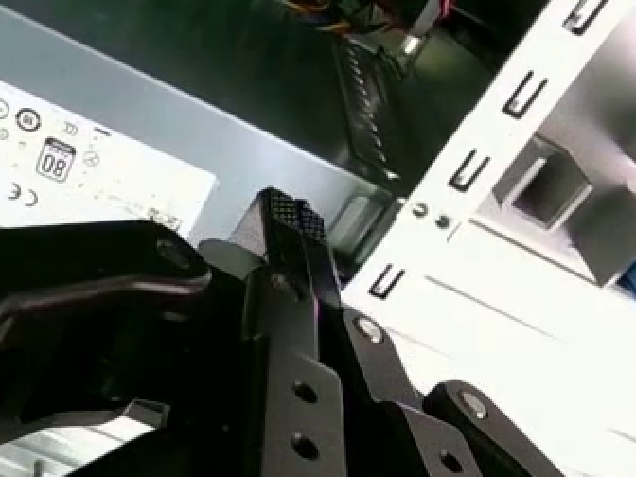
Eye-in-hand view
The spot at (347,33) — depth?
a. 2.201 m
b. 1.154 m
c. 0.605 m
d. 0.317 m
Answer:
d
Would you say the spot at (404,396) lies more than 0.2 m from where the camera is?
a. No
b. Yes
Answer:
a
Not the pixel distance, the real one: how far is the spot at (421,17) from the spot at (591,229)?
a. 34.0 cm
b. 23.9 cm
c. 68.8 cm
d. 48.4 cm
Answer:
b
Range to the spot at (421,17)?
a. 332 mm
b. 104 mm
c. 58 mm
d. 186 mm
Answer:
d
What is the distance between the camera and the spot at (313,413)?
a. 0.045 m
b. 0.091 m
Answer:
b
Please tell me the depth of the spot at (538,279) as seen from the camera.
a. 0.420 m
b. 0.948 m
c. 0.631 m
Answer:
a
